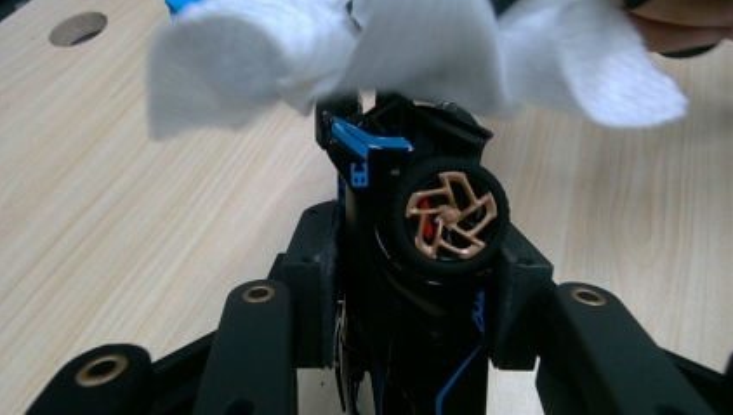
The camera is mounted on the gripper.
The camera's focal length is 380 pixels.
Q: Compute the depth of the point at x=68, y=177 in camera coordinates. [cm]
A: About 24.0 centimetres.
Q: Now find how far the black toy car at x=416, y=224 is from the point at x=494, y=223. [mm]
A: About 16 millimetres.
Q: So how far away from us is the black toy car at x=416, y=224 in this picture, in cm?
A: About 7.7 centimetres.
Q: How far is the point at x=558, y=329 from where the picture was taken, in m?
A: About 0.066 metres.
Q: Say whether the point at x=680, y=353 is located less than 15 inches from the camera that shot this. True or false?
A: True.
